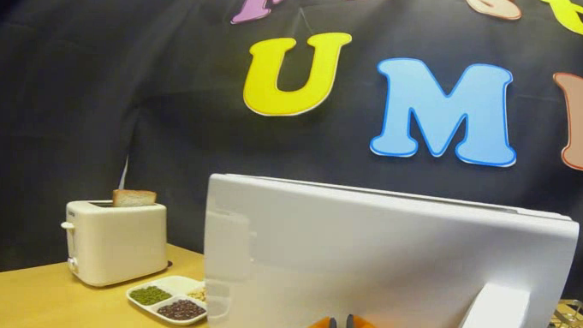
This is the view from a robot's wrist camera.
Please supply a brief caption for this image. Toaster and divided dish before a lettered backdrop
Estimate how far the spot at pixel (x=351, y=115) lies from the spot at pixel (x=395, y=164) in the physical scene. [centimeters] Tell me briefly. About 17.3 centimeters, straight-line.
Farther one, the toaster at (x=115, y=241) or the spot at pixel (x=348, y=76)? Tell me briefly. The spot at pixel (x=348, y=76) is farther.
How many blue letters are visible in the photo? There is one blue letter.
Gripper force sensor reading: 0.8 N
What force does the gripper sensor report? The gripper sensor reports a force of 0.8 N.
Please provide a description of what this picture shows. A white toaster holding bread and a divided dish of small foodstuffs stand on a wooden surface beside a large white object, in front of a dark backdrop decorated with colourful letters.
